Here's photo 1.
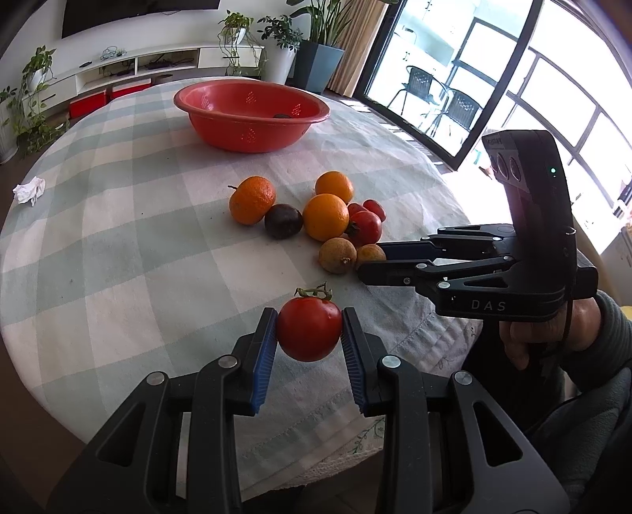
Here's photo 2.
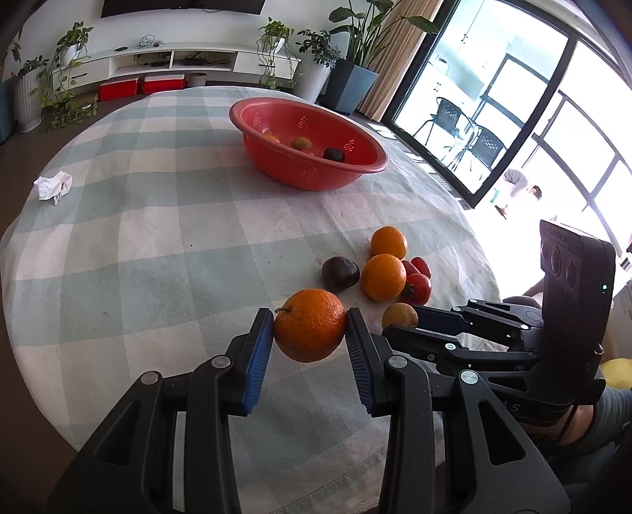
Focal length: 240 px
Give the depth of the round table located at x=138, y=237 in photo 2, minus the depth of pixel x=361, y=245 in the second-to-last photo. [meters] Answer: -0.047
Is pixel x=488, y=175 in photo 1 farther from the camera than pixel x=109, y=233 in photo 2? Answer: yep
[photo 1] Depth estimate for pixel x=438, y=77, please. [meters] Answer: 1.977
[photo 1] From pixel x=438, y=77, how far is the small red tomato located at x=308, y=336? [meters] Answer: 3.186
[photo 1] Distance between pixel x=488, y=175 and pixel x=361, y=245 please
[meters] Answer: 3.239
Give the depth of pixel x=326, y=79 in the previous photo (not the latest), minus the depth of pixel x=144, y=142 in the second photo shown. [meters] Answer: 1.720
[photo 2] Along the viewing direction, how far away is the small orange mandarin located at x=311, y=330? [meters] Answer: 0.108
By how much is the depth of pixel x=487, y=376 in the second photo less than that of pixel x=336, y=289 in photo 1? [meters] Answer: 0.091
